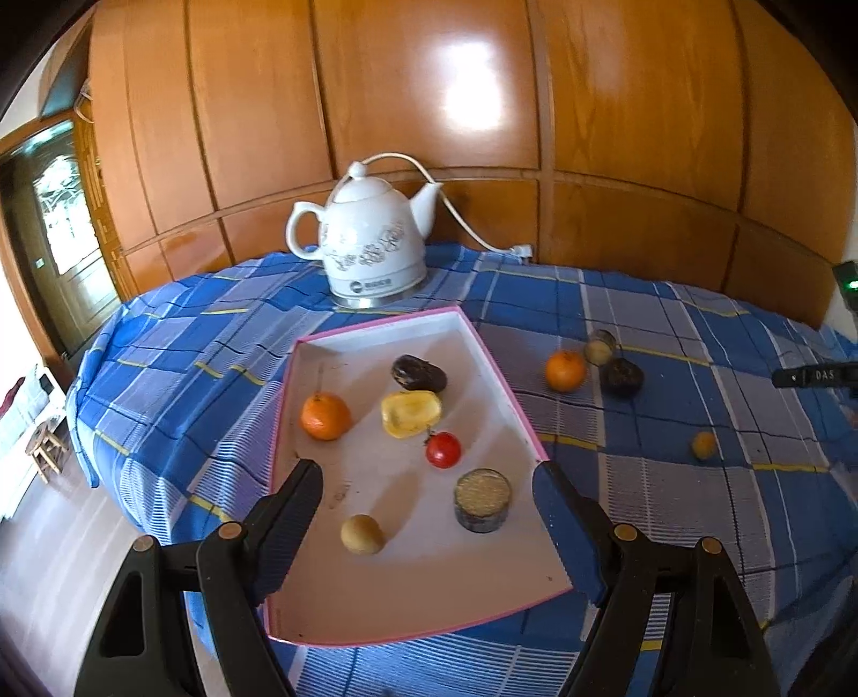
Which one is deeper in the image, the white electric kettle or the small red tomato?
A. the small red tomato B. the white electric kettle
B.
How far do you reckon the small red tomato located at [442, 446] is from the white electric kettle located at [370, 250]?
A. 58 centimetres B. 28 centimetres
B.
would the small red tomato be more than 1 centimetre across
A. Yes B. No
A.
